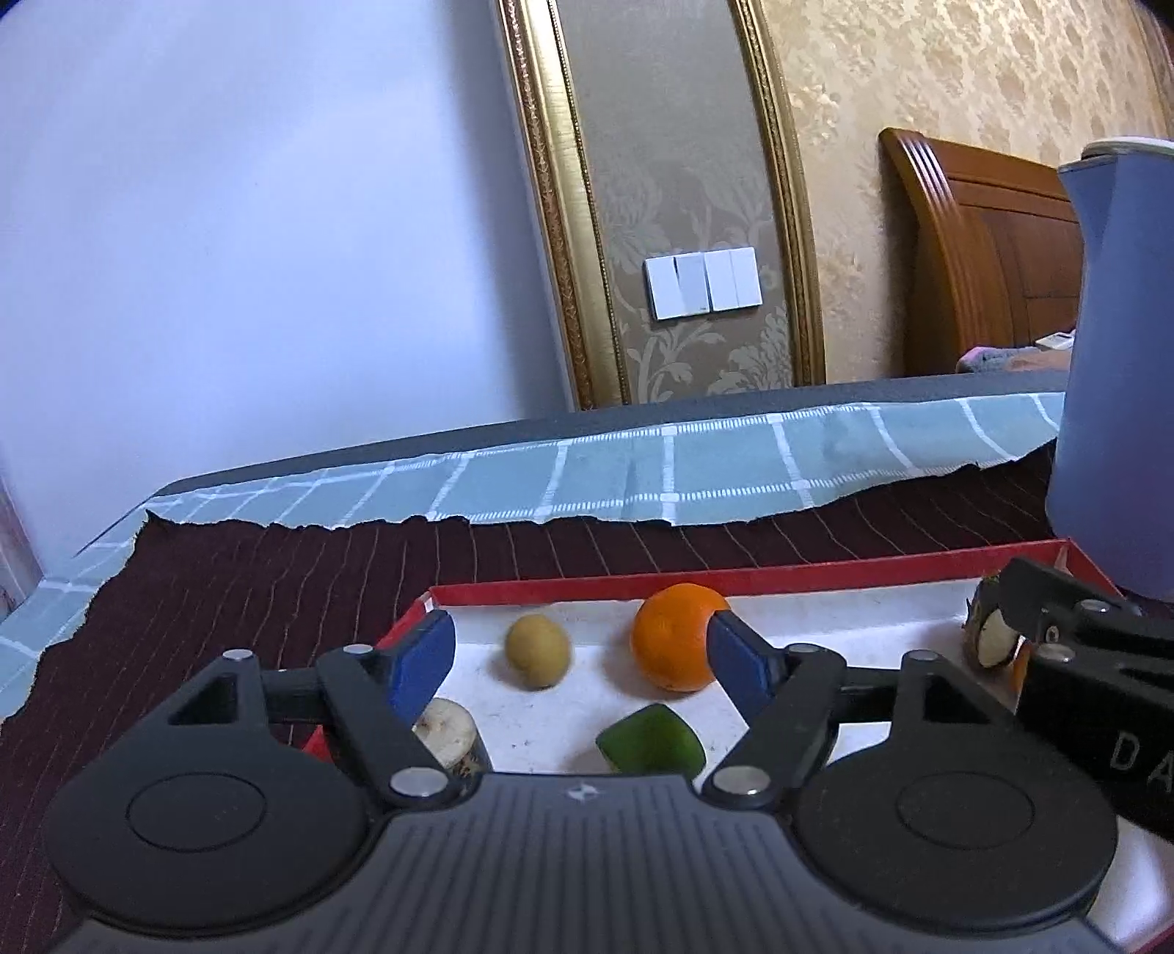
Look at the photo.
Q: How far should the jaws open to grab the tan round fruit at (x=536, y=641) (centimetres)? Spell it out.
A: Three centimetres.
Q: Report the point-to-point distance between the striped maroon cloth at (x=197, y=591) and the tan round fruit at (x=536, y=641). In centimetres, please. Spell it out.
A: Thirty-one centimetres.
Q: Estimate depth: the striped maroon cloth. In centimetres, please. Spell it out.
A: Thirty-five centimetres.
